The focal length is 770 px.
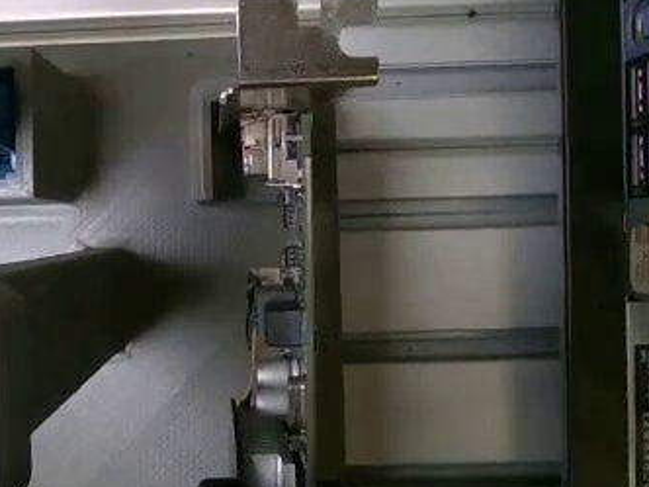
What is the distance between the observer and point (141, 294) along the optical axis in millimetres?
223

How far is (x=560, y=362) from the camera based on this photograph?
24.0 centimetres

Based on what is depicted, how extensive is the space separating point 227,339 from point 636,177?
0.392 ft

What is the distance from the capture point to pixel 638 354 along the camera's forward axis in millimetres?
223

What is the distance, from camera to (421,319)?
0.779 ft

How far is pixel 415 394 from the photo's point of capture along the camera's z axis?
23.8 cm

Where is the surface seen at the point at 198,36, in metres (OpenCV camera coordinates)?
(-0.038, -0.063, 0.228)

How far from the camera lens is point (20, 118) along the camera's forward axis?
0.182 meters

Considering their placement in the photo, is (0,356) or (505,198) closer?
(0,356)

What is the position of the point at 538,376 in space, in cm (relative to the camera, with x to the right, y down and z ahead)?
(6.2, 3.9, 24.0)

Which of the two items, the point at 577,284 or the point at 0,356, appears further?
the point at 577,284

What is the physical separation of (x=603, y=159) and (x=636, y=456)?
3.19 inches

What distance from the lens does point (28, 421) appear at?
10.0 centimetres

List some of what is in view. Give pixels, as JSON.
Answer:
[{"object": "gpu", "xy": [319, 288]}]

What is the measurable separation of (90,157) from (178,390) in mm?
74

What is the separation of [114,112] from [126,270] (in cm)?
4.7

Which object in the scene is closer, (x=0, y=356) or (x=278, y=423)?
(x=0, y=356)

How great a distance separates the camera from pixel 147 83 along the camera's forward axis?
0.223m
